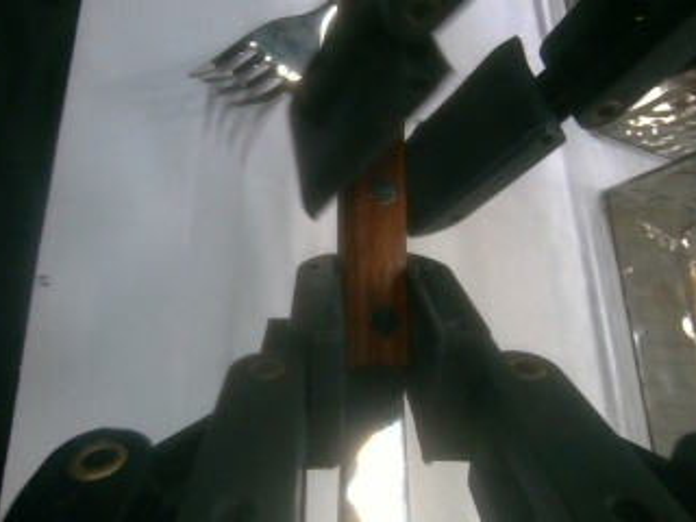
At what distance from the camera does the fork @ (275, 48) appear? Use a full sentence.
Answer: The camera depth at the fork @ (275, 48) is 165 millimeters.
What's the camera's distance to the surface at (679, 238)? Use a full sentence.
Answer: Seen from the camera, the surface at (679, 238) lies at a depth of 214 millimeters.
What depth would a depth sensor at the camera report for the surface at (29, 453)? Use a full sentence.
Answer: The surface at (29, 453) appears at a camera distance of 105 millimeters.
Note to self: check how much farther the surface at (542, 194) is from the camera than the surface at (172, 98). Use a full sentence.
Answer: Behind the surface at (172, 98), at a greater camera distance, sits the surface at (542, 194), by 82 millimeters.
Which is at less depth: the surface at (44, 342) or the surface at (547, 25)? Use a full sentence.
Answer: Comparing the surface at (44, 342) with the surface at (547, 25), the nearer to the camera is the surface at (44, 342).
